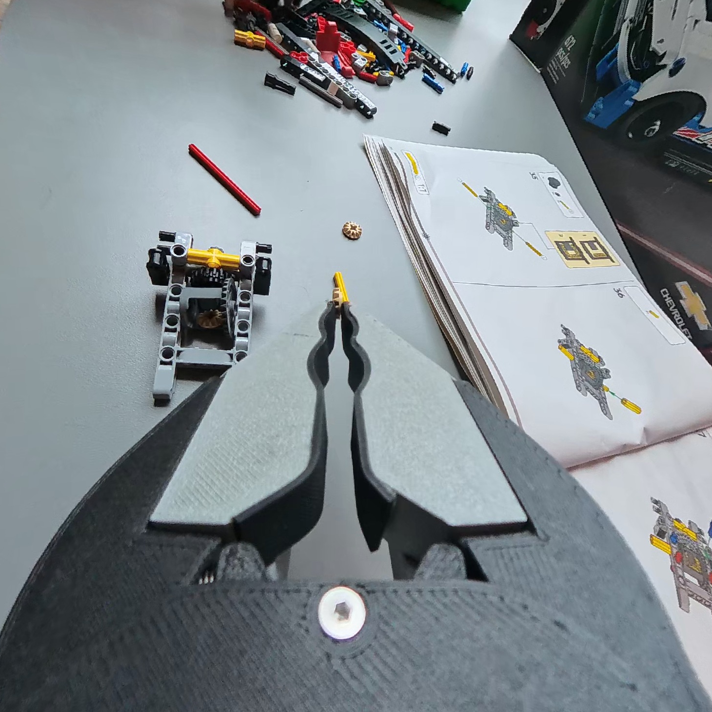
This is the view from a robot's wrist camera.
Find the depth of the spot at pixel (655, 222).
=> roughly 338 millimeters
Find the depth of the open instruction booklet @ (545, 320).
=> roughly 270 millimeters
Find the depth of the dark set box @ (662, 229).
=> roughly 333 millimeters
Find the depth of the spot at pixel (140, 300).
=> roughly 189 millimeters
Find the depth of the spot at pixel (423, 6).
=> roughly 453 millimeters
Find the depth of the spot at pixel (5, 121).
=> roughly 205 millimeters
